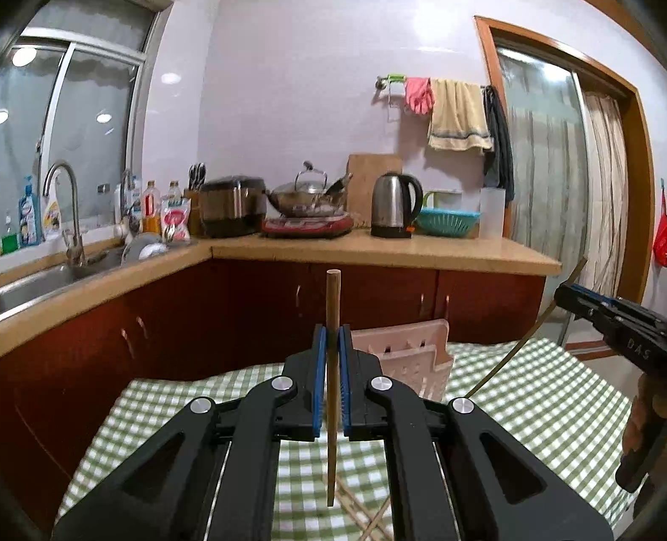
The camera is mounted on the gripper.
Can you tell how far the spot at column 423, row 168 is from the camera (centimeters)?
109.0 cm.
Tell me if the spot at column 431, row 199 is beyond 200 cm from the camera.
No.
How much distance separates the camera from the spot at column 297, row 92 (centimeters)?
111.4 cm.
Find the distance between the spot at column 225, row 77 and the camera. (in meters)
1.164 m.
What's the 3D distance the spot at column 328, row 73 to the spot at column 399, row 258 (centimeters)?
106.5 cm.
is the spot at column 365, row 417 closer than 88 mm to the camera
Yes.
